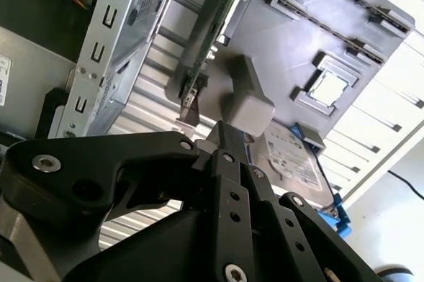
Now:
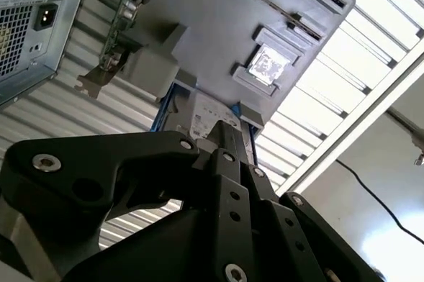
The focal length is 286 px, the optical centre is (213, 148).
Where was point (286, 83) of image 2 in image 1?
[345, 103]
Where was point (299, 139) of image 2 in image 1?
[353, 153]
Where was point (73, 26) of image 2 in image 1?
[143, 64]
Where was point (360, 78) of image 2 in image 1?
[414, 93]
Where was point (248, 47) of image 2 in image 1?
[308, 72]
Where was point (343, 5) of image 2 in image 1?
[405, 30]
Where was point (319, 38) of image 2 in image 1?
[381, 62]
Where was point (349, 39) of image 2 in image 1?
[407, 59]
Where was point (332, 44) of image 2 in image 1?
[391, 65]
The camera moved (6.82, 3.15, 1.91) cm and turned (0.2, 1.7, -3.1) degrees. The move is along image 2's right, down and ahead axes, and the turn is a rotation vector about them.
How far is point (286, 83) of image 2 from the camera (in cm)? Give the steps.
In image 1: (345, 103)
Lens distortion: small
Corrected for the turn = (345, 103) rotated by (-0.2, -1.7, 3.1) degrees = (337, 111)
Disparity in x = 337 - 286 = 51 px
Pixels from centre = 337 - 213 = 124 px
Depth = (focal length · move right - pixels from centre · move ahead) / disparity = (286 · 6.82 - 124 · 1.91) / 51 = (1950.52 - 236.84) / 51 = 1713.68 / 51 = 33.6 cm
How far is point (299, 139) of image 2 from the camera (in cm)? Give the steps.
In image 1: (353, 153)
Lens distortion: small
Corrected for the turn = (353, 153) rotated by (-0.2, -1.7, 3.1) degrees = (342, 161)
Disparity in x = 342 - 299 = 43 px
Pixels from centre = 342 - 213 = 129 px
Depth = (focal length · move right - pixels from centre · move ahead) / disparity = (286 · 6.82 - 129 · 1.91) / 43 = (1950.52 - 246.39) / 43 = 1704.13 / 43 = 39.6 cm
